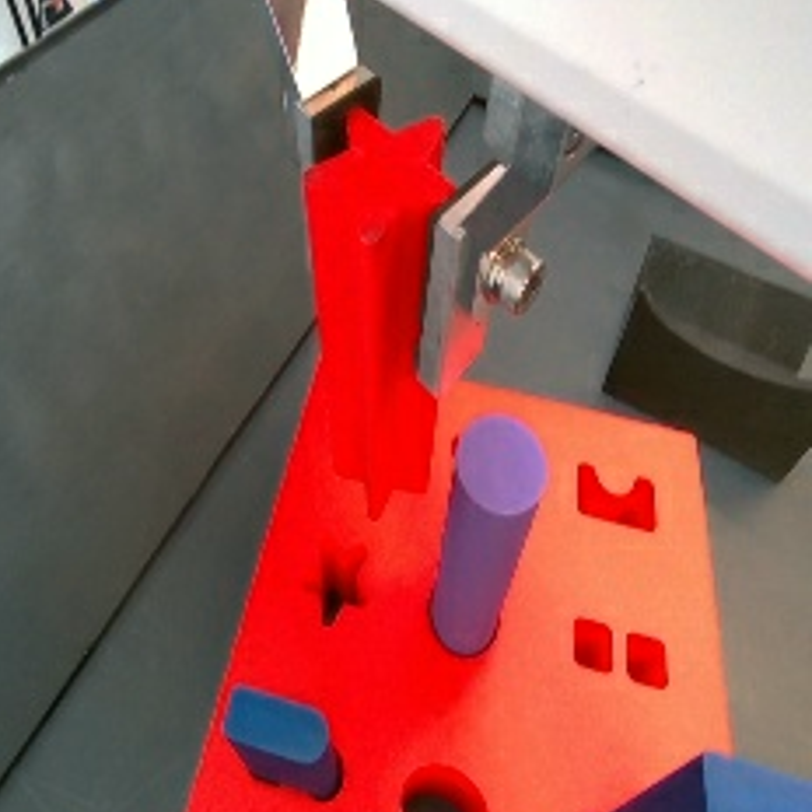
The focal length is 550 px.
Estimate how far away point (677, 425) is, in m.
0.38
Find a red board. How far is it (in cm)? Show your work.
Position in the image: (603, 677)
Endpoints: (246, 617), (715, 617)
Apparent size = 715 - 246 = 469 px
Physical size ~ 23.3 cm
Distance = focal length * physical size / apparent size = 550 * 23.3 / 469 = 27.3 cm
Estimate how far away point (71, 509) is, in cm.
31.4
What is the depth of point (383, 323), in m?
0.13
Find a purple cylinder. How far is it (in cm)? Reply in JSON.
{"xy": [498, 481], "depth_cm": 19.2}
